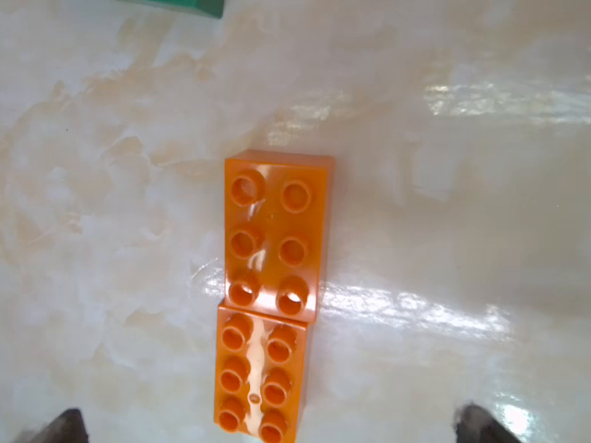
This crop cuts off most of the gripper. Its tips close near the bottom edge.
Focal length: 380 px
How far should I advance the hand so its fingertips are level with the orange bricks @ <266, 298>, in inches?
About 1.5 in along the axis.
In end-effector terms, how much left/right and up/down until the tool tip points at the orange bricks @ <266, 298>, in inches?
About 0.0 in to the left and 0.4 in up.
